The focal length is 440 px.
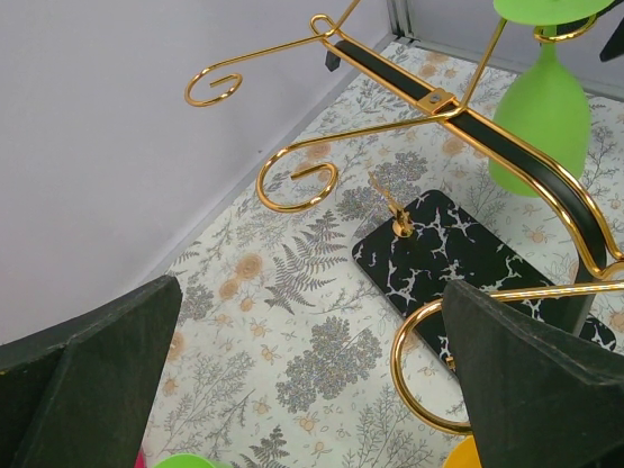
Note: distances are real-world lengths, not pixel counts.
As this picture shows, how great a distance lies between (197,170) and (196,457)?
0.434m

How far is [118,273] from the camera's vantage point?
64.3 cm

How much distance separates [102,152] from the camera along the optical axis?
0.543m

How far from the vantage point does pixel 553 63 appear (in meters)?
0.330

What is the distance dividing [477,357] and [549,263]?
1.368ft

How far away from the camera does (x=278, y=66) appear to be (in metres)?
0.674

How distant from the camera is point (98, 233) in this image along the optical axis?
0.590 metres

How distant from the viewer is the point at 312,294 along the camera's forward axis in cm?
55.4

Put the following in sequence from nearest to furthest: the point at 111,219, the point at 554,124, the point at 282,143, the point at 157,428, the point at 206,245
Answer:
the point at 554,124
the point at 157,428
the point at 111,219
the point at 206,245
the point at 282,143

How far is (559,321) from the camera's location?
0.423 metres

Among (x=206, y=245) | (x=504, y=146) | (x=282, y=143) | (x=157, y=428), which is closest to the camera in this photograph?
(x=504, y=146)

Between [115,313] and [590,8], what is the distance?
1.034 ft

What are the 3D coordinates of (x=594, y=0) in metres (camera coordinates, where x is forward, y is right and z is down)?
(0.269, 0.177, -0.146)

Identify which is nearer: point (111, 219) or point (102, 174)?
point (102, 174)

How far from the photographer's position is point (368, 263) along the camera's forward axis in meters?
0.527

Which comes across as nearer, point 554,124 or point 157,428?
point 554,124

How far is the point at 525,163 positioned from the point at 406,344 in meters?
0.298

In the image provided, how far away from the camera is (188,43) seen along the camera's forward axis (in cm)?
55.5

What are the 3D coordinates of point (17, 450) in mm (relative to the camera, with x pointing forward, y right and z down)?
(71, -48, 35)

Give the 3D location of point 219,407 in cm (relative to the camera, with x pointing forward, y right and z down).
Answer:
(51.2, -10.8, 20.4)

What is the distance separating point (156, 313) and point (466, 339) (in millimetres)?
92

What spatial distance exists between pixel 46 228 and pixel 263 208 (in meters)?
0.284

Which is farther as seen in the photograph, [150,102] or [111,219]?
[111,219]
